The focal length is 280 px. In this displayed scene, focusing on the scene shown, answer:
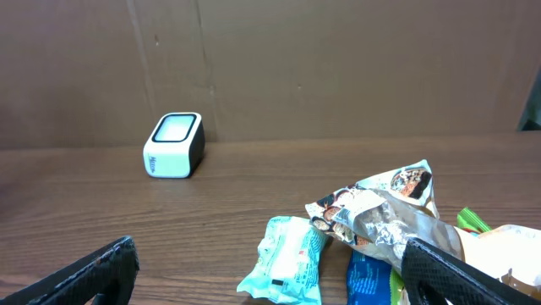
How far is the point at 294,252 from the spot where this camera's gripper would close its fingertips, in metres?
0.196

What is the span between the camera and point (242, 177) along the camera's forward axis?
495 mm

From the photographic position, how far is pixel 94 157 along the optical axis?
62.0 cm

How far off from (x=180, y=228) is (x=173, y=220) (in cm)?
2.3

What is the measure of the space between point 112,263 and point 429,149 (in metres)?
0.590

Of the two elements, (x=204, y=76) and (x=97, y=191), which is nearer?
(x=97, y=191)

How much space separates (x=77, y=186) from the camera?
50.6 centimetres

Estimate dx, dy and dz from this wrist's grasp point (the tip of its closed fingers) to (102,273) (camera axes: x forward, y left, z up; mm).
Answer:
(-19, 46, 1)

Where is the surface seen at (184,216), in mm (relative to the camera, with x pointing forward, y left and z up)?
(405, 123, -96)

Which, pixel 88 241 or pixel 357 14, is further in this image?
pixel 357 14

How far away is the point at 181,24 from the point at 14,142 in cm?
55.0

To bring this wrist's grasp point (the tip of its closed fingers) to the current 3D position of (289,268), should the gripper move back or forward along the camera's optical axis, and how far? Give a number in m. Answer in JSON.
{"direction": "forward", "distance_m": 0.166}

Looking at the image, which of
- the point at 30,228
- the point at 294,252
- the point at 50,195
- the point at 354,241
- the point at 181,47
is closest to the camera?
the point at 354,241

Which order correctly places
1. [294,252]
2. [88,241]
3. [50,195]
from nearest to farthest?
[294,252]
[88,241]
[50,195]

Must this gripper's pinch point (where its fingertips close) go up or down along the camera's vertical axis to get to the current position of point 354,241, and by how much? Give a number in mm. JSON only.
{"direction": "down", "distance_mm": 48}

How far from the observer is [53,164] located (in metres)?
0.603

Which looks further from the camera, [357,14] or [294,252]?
[357,14]

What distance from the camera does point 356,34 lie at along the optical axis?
0.533 m

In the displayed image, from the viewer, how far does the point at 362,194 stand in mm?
282

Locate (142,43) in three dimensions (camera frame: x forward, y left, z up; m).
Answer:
(0.569, 0.262, 0.225)

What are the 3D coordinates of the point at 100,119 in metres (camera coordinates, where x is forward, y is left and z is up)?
(0.650, 0.401, 0.075)

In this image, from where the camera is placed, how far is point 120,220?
1.331 ft

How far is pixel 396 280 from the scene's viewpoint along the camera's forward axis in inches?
9.22

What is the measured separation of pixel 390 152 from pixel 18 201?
2.261ft

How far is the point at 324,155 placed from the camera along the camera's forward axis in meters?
0.549

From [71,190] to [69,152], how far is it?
21.2 centimetres

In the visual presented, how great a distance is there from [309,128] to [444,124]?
0.293 metres
